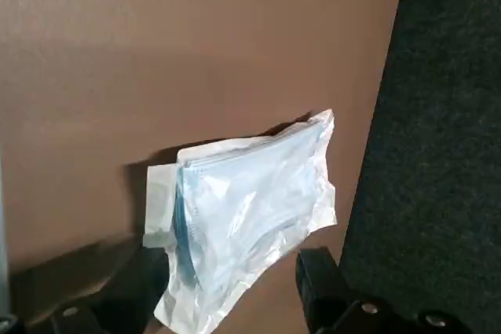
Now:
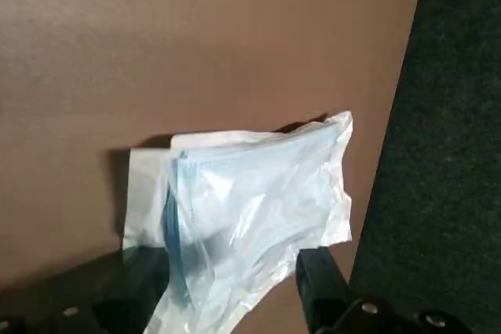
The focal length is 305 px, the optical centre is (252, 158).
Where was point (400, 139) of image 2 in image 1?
[380, 146]
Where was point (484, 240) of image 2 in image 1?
[456, 239]
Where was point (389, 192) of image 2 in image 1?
[372, 195]
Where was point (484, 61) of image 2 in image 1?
[453, 77]
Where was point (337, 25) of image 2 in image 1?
[319, 45]
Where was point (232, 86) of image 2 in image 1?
[230, 98]
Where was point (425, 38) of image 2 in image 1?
[402, 54]
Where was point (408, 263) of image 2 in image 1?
[390, 262]
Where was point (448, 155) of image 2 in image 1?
[424, 161]
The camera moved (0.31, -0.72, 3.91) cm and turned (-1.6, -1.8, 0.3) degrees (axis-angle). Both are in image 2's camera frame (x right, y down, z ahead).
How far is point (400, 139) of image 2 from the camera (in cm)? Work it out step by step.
Same point in image 1: (380, 146)
Lens distortion: small
Without the rotation = (380, 146) rotated by (1.6, 1.8, -0.3) degrees = (392, 137)
Parallax in x = 392 - 400 = -8 px, too small to triangulate
Estimated depth ≈ 57.4 cm
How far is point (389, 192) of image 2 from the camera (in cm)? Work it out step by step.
Same point in image 1: (372, 195)
Lens distortion: small
Without the rotation = (372, 195) rotated by (1.6, 1.8, -0.3) degrees = (383, 186)
Parallax in x = 383 - 389 = -6 px, too small to triangulate
Estimated depth ≈ 60.2 cm
